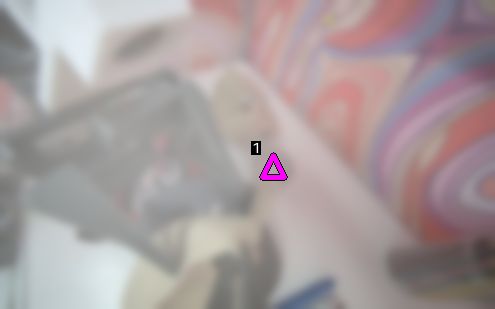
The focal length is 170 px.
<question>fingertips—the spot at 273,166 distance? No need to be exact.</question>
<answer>38 cm</answer>
